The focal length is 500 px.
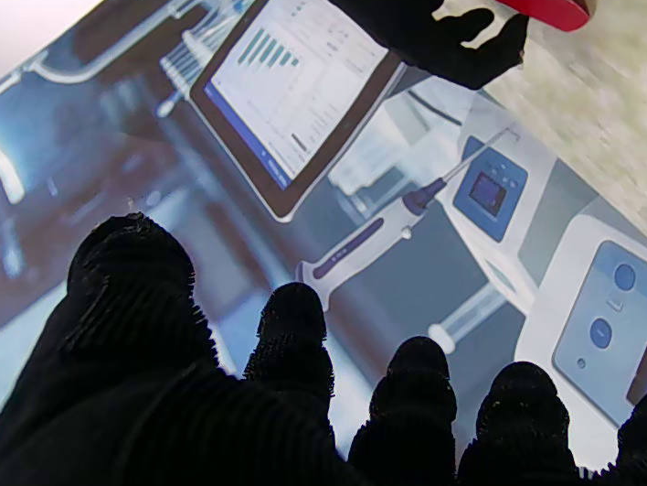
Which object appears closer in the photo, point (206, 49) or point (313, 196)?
point (313, 196)

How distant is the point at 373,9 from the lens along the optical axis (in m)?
0.283

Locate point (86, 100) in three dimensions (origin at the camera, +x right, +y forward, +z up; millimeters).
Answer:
(-489, 1108, 301)

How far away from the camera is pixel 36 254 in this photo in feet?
3.323

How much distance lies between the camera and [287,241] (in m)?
0.794

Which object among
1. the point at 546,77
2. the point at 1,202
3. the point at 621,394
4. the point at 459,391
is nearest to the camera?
the point at 546,77

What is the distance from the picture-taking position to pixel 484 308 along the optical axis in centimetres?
62.5

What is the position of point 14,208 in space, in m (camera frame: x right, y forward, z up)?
(-0.603, 1.078, 0.072)

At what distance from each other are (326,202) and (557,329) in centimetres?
38.5

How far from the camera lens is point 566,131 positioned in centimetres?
50.0

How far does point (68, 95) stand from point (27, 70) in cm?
11.2

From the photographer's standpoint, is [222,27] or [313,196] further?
[222,27]

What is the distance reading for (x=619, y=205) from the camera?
0.535m

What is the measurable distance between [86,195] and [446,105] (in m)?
0.700

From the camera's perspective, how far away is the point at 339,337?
2.313 feet

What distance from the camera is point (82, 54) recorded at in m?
1.141

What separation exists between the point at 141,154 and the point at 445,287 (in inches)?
25.64

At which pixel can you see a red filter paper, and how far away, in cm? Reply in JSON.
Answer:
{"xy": [536, 0], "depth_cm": 28.7}
